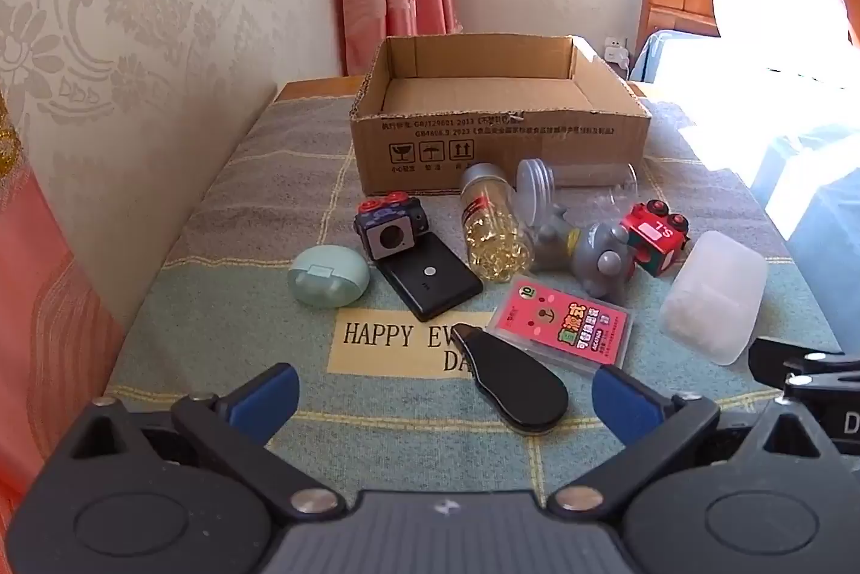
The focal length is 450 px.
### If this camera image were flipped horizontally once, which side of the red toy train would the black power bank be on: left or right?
right

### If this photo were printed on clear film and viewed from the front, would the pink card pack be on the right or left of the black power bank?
right

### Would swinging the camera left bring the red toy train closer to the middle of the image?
no

